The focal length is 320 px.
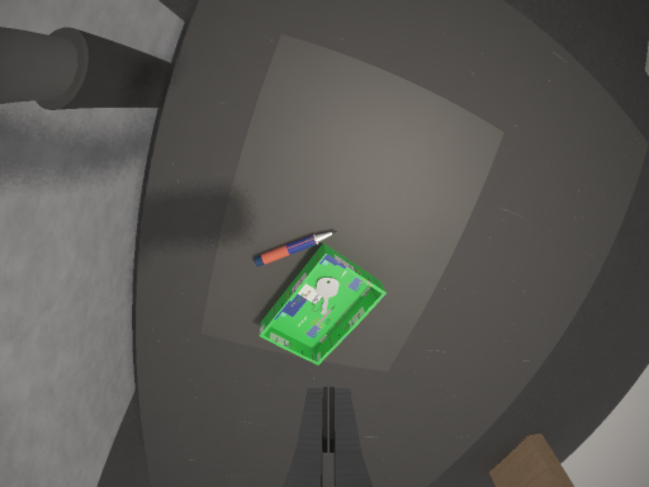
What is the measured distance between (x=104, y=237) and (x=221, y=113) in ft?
2.626

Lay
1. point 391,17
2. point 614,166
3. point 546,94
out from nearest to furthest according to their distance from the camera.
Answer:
point 391,17, point 546,94, point 614,166

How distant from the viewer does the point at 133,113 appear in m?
0.763

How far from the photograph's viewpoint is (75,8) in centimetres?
33.4

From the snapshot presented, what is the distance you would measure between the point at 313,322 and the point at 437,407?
0.969 ft

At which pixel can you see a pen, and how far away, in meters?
(290, 249), 0.317 meters

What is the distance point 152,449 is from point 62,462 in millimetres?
581

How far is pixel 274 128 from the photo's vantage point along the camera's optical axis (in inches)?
11.04

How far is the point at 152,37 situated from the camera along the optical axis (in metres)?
0.672

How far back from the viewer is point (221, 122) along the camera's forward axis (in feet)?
0.896

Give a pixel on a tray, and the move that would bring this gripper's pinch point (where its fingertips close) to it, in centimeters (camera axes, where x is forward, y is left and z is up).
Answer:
[306, 308], offset (22.8, 2.3, -0.8)

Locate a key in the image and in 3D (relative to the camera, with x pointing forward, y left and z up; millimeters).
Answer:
(326,289), at (343, -2, -50)

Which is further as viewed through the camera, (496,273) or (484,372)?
(484,372)

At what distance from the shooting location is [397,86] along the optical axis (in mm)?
274

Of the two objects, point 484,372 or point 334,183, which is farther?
point 484,372

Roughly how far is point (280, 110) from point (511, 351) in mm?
485

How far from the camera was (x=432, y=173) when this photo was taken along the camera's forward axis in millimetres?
311

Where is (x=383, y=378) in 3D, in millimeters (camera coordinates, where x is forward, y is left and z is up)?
(419, -84, -192)

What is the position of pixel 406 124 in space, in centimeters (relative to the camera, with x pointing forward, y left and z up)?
(29.0, -8.0, 11.6)

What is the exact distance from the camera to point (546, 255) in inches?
14.57
